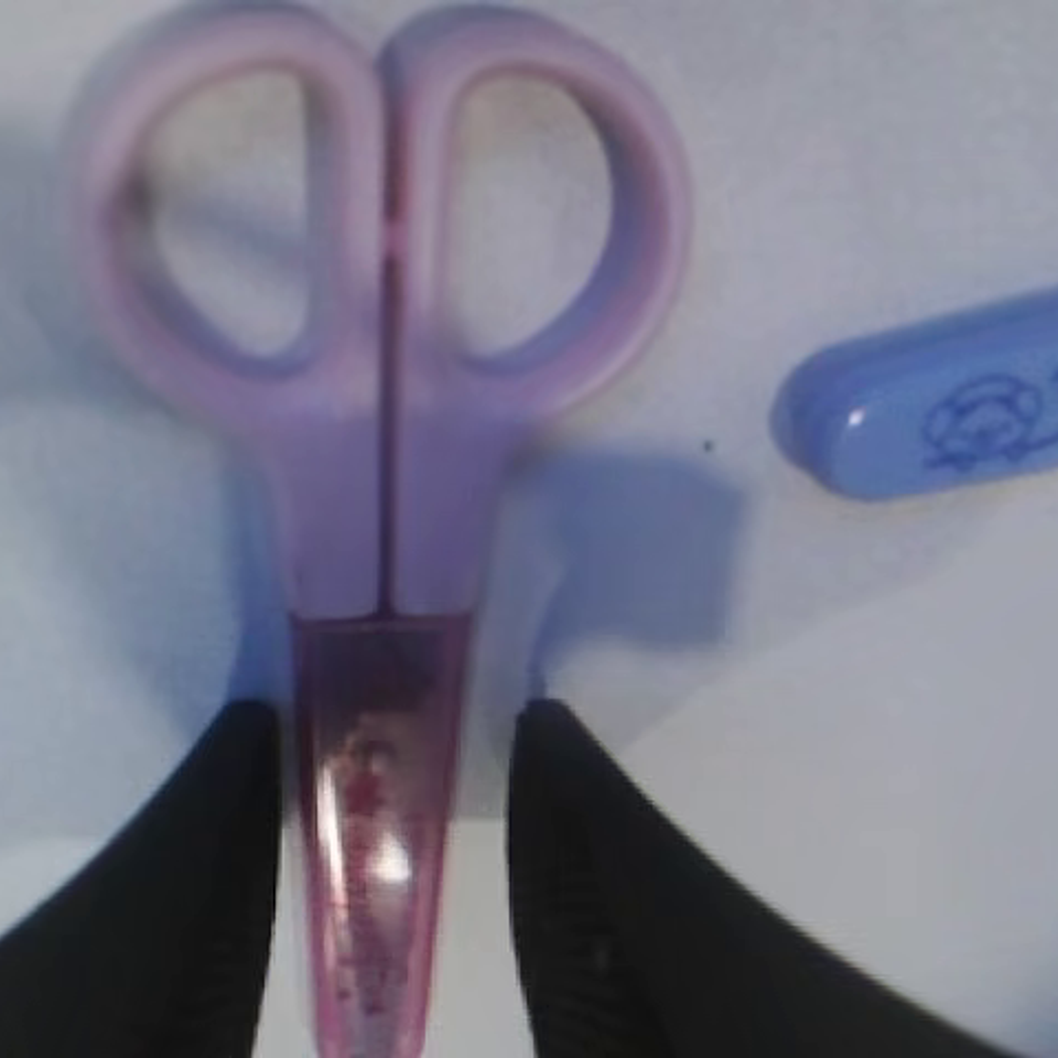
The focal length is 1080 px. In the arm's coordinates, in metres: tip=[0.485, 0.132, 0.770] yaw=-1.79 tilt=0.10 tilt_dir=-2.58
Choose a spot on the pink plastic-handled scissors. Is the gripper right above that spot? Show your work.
Pink plastic-handled scissors: pixel (380, 552)
Going straight down, the gripper lands at: (397, 812)
Error right in the image ≈ -0.002 m
Error up in the image ≈ 0.033 m
Image right, in the arm's axes = (cos(yaw), sin(yaw)) = (cos(-1.79), sin(-1.79)) = (-0.217, -0.976)
Image up, in the arm's axes = (-sin(yaw), cos(yaw)) = (0.976, -0.217)
Move = error right × image right + error up × image up = -0.002 × (-0.217, -0.976) + 0.033 × (0.976, -0.217) = (0.033, -0.005) m
Goal = tip + move = (0.485, 0.132) + (0.033, -0.005) = (0.518, 0.127) m
Distance to move = √(0.033² + (-0.005)²) = 0.033 m
Lined up (within 0.02 m)? 0.033 ≥ 0.02, so no
